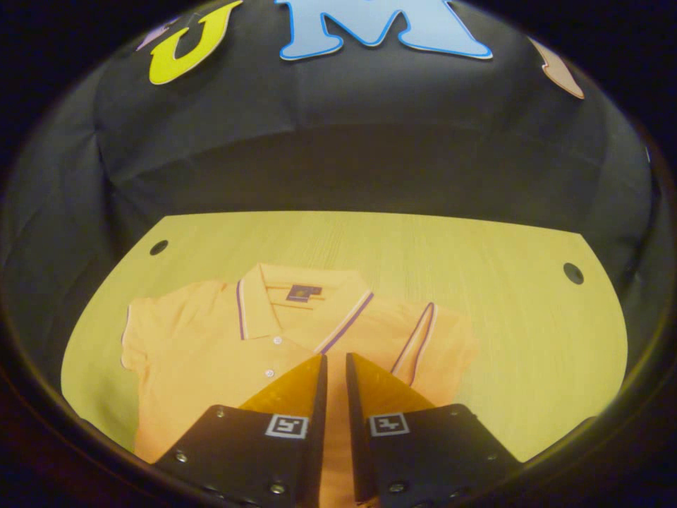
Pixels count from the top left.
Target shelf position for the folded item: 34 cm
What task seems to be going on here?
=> Folding a shirt
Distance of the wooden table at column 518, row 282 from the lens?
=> ~274 mm
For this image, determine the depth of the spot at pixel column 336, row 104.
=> ~322 mm
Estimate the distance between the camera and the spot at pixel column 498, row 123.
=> ~270 mm
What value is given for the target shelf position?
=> The target shelf position is 34 cm.
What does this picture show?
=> A two-fingered gripper is over an orange polo shirt lying on a light wooden table, with a dark cloth backdrop and colourful letters behind it.
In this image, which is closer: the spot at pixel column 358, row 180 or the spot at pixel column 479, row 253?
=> the spot at pixel column 479, row 253
